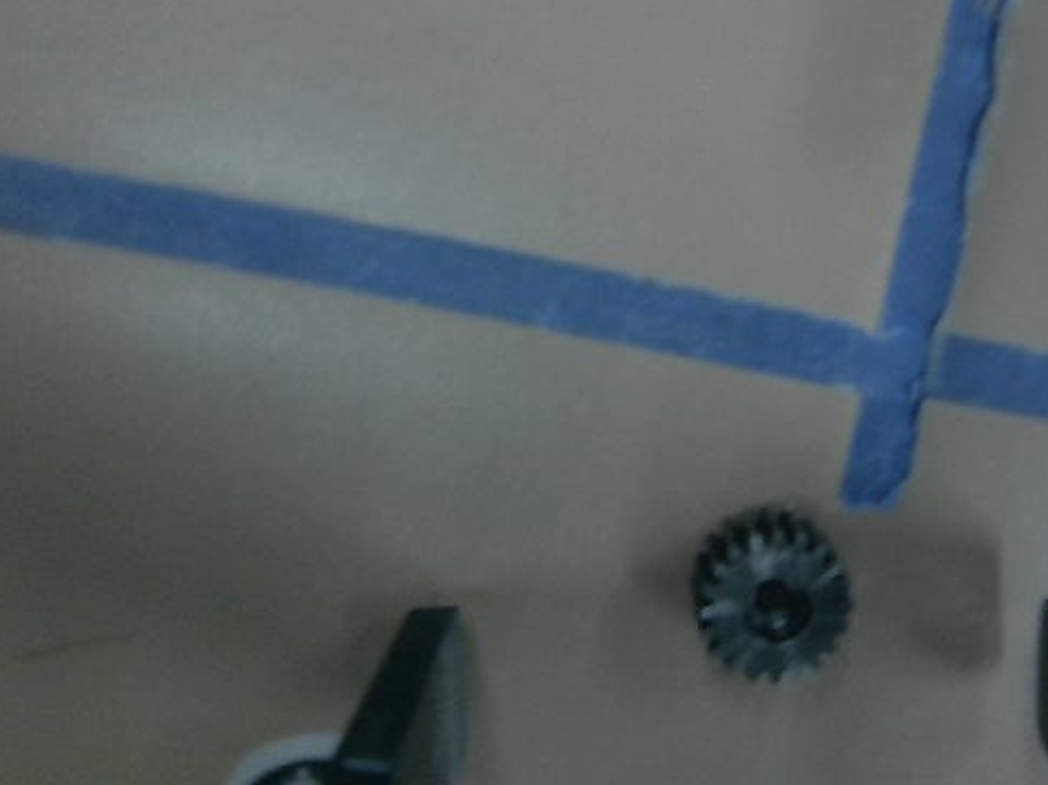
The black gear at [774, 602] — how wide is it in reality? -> Around 2.2 cm across.
